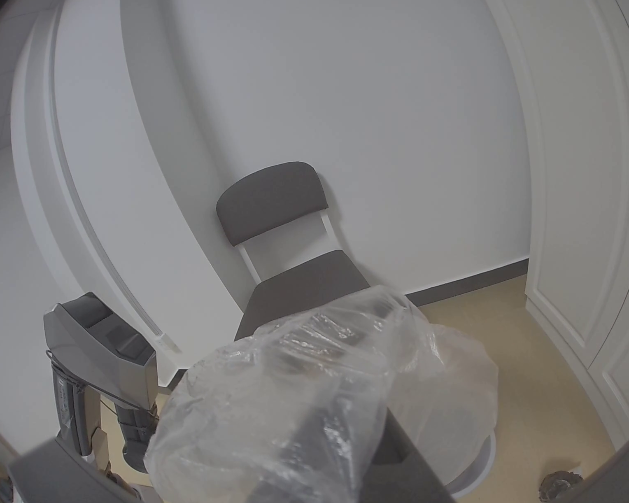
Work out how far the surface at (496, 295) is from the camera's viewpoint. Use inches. 29.4 inches
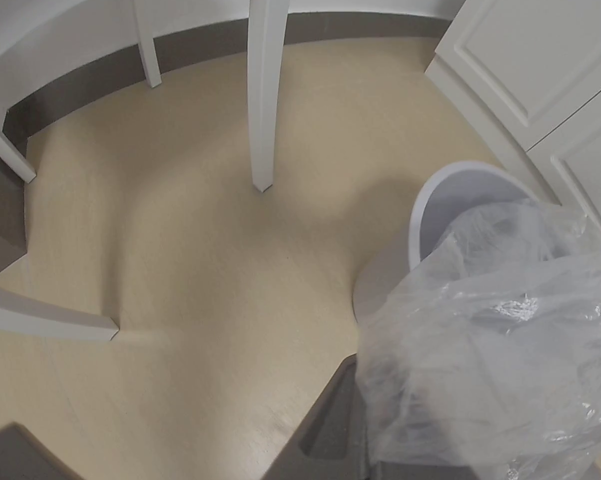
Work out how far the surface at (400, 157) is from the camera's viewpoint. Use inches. 20.3 inches
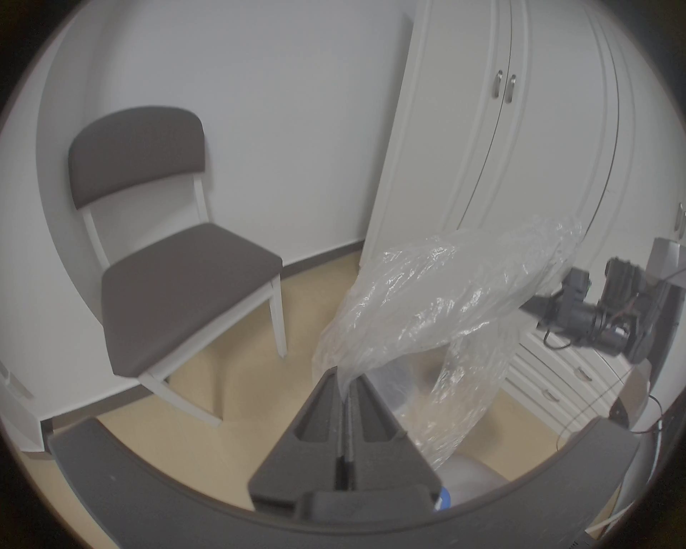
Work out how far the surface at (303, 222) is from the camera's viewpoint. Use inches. 34.8 inches
